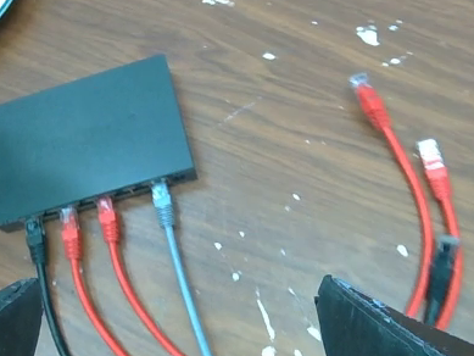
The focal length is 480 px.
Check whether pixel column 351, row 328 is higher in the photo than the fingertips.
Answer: no
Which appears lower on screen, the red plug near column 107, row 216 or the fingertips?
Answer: the fingertips
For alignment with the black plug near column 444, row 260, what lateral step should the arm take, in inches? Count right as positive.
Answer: +6.8
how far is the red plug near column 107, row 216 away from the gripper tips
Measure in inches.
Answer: 8.4
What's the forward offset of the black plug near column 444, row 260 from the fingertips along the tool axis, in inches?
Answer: 4.1
